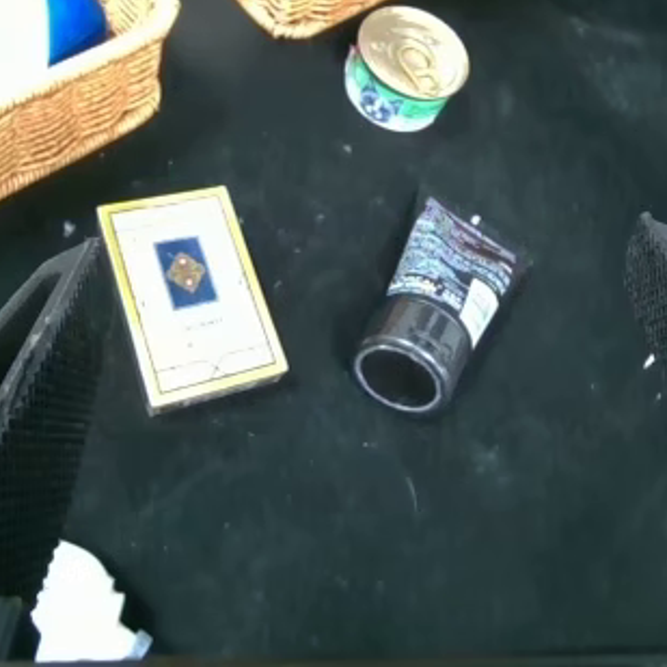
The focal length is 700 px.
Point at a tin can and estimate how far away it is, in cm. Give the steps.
Pixel: (409, 59)
Endpoints: (369, 119), (436, 18)
Size in pixels = √((436 − 369)² + (119 − 18)²) = 121 px
Physical size ≈ 6.8 cm
Distance = focal length × physical size / size in pixels = 700 × 6.8 / 121 = 39.3 cm
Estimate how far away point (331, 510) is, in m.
0.298
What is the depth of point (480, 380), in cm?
34.6
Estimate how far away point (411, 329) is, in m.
0.305
